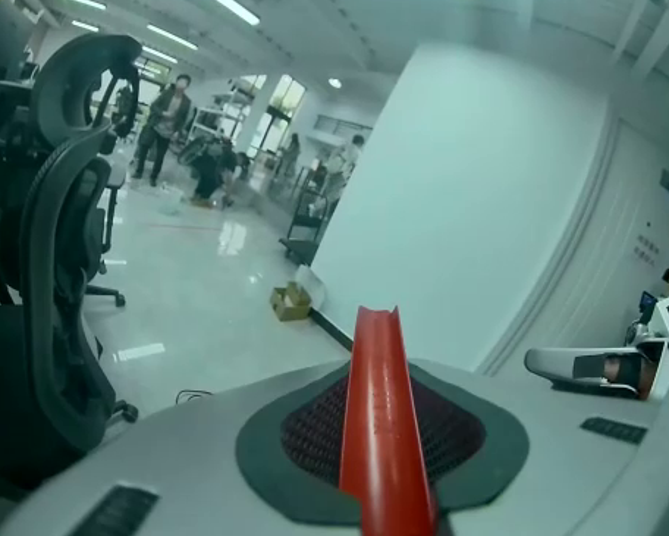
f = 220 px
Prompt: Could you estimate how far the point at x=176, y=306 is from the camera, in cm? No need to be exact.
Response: That's 134 cm.

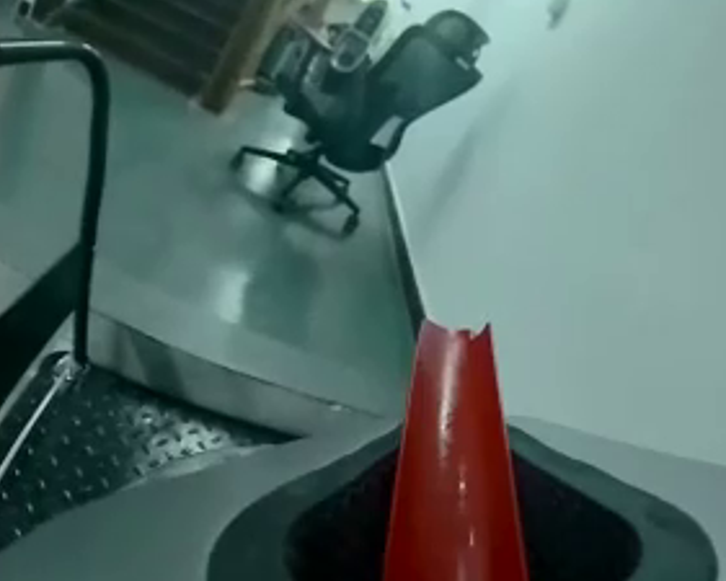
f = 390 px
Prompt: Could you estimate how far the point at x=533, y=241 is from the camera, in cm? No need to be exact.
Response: That's 89 cm.

